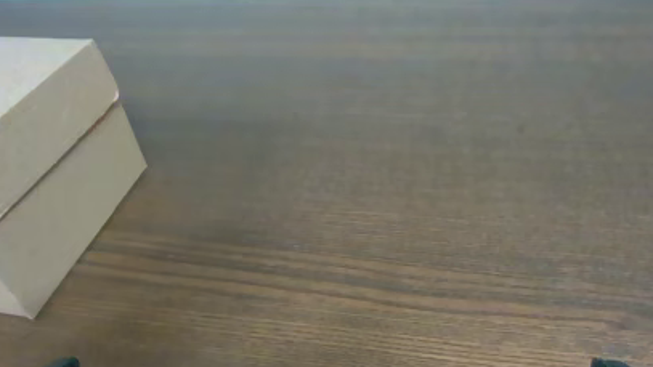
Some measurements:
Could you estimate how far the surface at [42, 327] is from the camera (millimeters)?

285

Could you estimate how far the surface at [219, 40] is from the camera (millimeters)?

535

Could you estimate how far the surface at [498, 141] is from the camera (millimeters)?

371

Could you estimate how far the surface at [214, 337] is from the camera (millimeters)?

270

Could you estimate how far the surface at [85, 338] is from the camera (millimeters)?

277

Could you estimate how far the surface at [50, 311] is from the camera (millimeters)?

293

